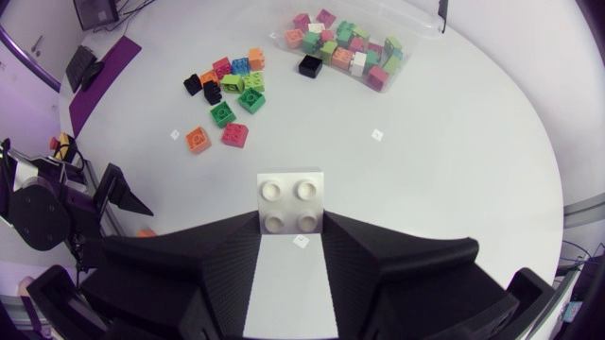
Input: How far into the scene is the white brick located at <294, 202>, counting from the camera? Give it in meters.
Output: 0.096
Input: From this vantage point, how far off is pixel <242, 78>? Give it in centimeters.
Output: 36.9
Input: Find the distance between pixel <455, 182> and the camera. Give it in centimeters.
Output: 28.3
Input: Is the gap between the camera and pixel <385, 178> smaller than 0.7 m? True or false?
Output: True
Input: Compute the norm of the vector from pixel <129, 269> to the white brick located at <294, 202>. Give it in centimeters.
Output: 7.3
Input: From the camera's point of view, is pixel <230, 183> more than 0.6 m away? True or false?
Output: False
